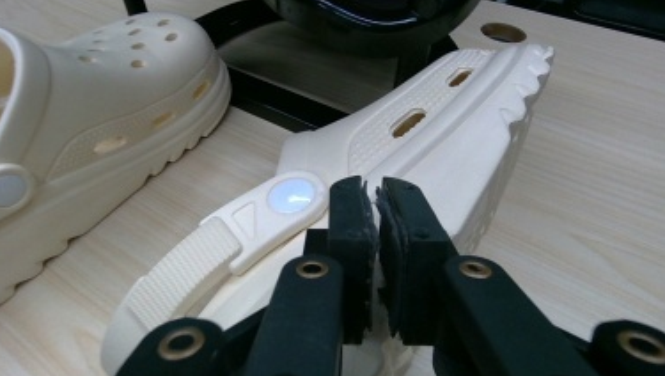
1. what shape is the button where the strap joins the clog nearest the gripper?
It's a round, flat disc.
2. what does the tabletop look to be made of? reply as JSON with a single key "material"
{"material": "light wood or wood-effect laminate"}
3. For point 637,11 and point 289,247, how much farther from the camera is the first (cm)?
88 cm
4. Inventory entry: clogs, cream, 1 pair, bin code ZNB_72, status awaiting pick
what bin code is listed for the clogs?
ZNB_72
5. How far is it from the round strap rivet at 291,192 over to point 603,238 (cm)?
21 cm
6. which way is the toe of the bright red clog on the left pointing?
The clog on the left is cream or off-white, not red, and its toe points toward the top of the photo.
